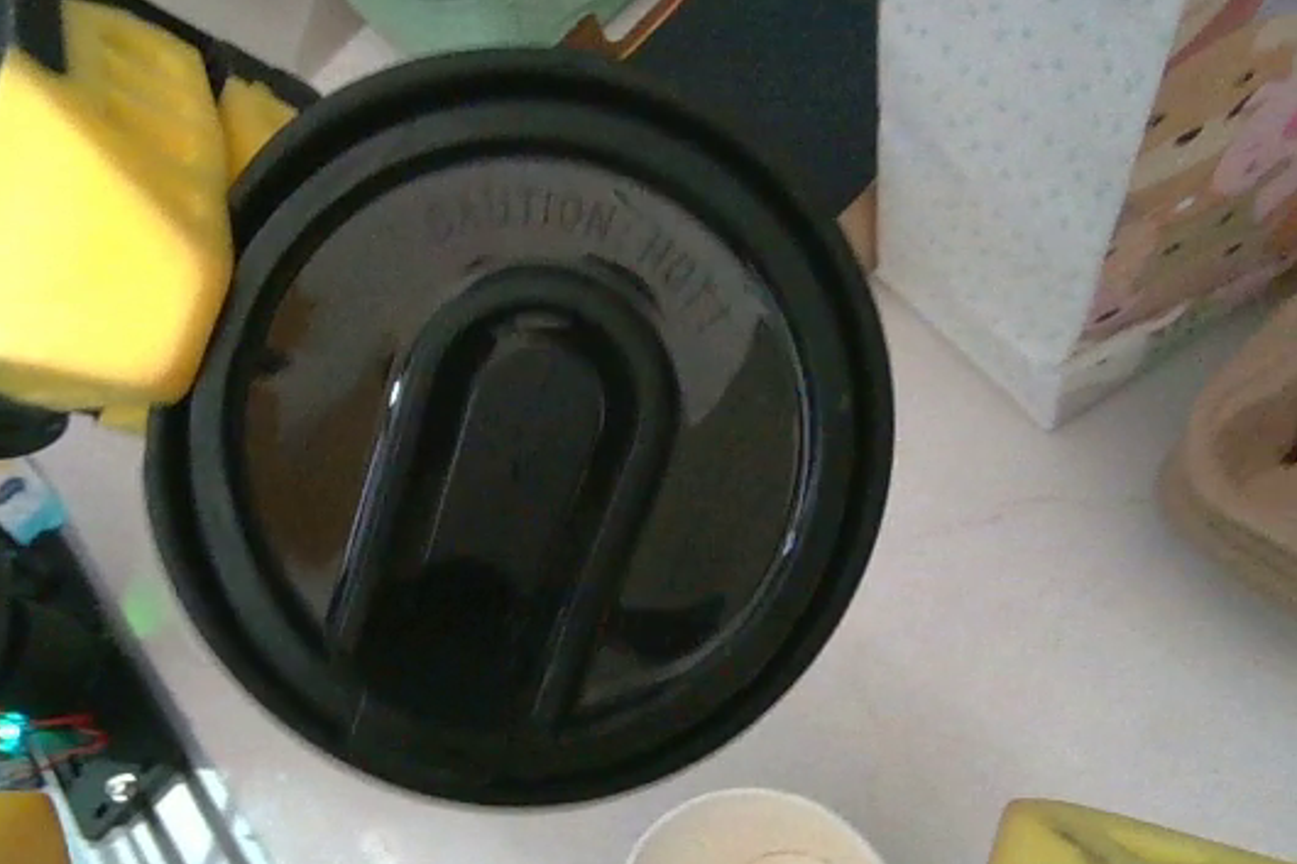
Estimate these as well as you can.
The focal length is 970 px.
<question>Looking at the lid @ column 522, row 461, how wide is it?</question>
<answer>73 mm</answer>
